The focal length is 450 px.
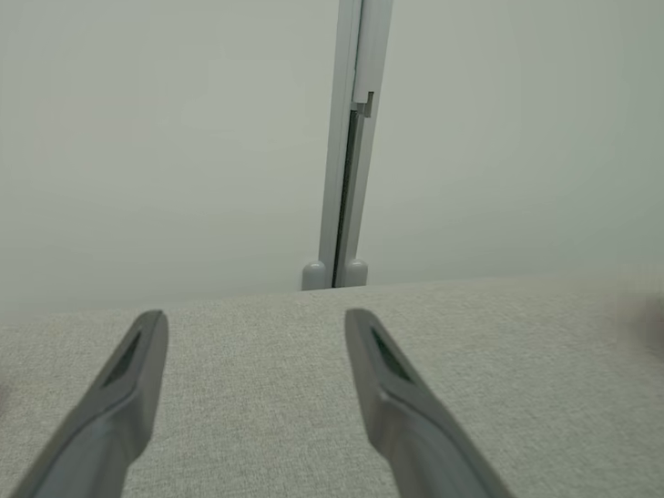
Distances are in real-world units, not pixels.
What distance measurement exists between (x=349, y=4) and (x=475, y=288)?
410 mm

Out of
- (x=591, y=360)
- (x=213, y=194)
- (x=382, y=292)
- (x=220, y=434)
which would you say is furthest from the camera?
(x=213, y=194)

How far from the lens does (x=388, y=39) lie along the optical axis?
646 millimetres

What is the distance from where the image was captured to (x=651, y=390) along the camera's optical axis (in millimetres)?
310

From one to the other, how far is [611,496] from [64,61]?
66.4 centimetres

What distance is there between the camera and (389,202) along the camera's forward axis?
0.753 metres

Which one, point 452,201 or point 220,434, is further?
point 452,201

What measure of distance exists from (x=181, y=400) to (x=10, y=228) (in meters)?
0.502

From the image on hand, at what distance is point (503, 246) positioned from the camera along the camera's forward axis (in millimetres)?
856

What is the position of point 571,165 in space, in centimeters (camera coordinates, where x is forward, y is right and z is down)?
(82.1, 40.0, -13.9)

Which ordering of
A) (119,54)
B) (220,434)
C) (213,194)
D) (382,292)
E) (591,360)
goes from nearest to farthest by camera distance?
(220,434) → (591,360) → (382,292) → (119,54) → (213,194)

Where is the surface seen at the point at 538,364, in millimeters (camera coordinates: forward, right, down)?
(326, 144, 82)

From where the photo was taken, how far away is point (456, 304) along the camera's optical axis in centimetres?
41.3

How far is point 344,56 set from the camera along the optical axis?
2.106 ft

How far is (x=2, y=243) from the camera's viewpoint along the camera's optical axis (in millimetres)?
584

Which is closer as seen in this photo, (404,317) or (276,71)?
(404,317)

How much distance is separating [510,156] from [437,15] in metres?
0.256

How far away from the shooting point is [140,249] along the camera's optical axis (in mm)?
655

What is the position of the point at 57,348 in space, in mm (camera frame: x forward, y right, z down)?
(299, -202, 73)

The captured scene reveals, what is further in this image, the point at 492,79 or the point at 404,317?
the point at 492,79

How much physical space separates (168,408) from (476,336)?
0.234 meters

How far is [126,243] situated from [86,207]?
0.253 feet

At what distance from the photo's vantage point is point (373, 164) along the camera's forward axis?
0.717 meters
